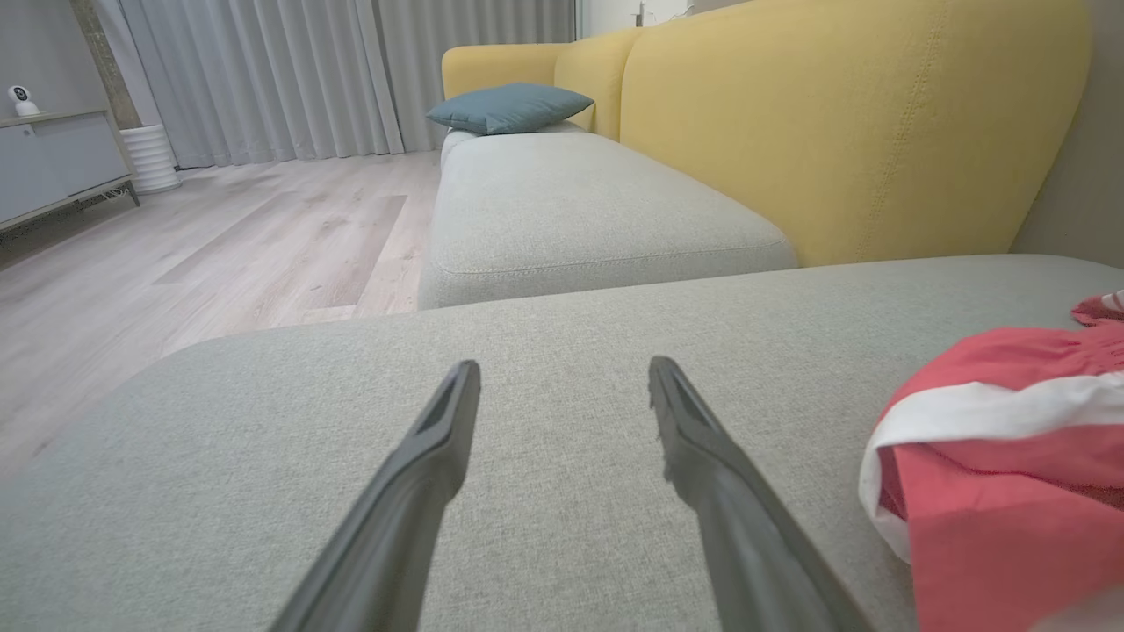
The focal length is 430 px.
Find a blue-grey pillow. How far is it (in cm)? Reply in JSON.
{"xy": [513, 108], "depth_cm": 149.9}
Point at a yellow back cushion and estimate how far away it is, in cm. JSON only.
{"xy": [868, 115], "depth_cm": 53.9}
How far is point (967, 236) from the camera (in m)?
0.588
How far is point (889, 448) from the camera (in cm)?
15.3
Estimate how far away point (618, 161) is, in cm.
98.2
